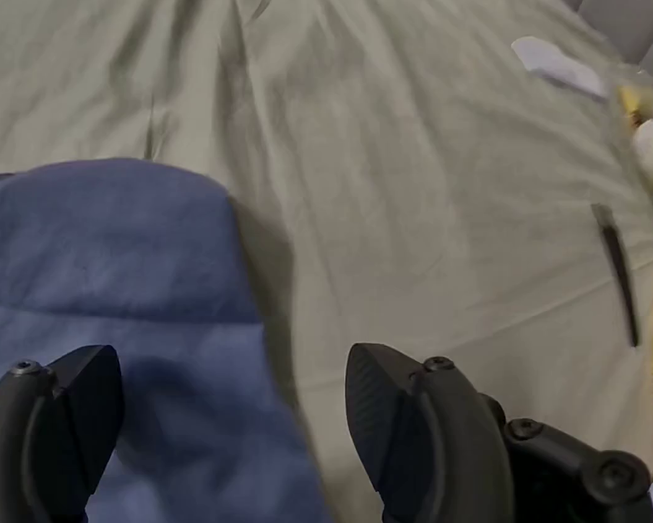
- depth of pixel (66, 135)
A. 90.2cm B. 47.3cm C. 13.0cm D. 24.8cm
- C
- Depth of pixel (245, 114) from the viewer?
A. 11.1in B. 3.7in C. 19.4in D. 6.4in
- D
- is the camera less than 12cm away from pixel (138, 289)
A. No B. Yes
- A
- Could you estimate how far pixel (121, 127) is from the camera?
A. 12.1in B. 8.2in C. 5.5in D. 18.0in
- C
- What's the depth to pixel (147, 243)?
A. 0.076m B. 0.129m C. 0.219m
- B
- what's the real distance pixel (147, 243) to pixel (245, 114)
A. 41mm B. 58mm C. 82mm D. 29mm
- C
